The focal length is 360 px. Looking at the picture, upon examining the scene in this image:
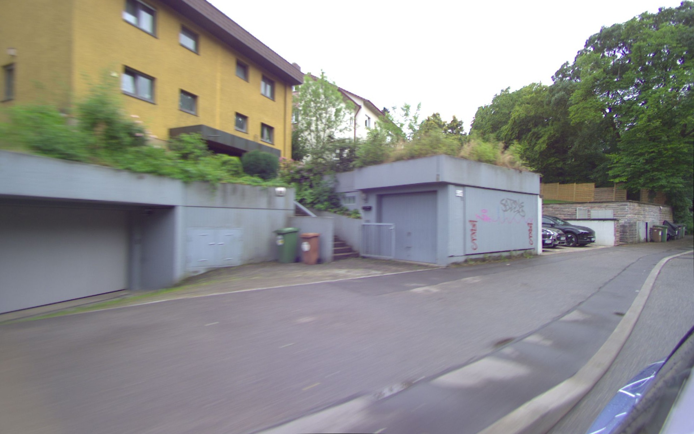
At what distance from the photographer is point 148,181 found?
29.5 ft

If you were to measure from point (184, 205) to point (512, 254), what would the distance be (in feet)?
34.6

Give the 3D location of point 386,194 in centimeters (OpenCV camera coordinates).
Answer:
(155, -63, 1242)

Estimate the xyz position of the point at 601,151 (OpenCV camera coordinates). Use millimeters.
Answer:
(25144, -5744, 34801)

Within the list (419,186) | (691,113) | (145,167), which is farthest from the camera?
(691,113)

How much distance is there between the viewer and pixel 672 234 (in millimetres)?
22969

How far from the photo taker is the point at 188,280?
32.5 feet

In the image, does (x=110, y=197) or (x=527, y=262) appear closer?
(x=110, y=197)

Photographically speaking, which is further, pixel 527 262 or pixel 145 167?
pixel 527 262

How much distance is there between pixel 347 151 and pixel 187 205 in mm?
6278

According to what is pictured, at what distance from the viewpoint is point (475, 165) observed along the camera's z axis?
10.9 metres

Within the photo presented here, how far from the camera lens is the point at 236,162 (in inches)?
477

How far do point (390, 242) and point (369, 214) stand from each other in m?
1.39

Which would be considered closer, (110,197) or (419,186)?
(110,197)

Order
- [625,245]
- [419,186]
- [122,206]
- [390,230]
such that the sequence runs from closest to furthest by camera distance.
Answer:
1. [122,206]
2. [419,186]
3. [390,230]
4. [625,245]

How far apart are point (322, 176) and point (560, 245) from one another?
483 inches

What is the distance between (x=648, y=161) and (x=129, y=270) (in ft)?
106

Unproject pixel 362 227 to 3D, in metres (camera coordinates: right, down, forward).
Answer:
(0.68, 0.49, 12.45)

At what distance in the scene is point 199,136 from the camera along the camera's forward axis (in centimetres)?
1188

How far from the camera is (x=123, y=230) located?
32.7 ft

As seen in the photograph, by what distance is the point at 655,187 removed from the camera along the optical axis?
2643 cm

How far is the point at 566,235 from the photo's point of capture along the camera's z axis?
55.3 feet

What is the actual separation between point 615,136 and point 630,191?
5.19 m
